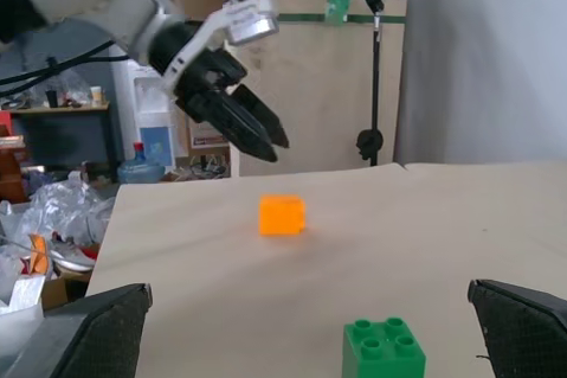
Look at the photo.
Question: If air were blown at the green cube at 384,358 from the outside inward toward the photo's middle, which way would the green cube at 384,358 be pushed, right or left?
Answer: Left.

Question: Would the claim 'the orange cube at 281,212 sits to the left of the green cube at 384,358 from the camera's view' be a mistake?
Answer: No.

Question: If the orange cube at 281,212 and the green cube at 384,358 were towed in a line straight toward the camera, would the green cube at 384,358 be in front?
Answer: Yes.

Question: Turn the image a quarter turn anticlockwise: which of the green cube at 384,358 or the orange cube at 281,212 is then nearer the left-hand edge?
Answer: The orange cube.

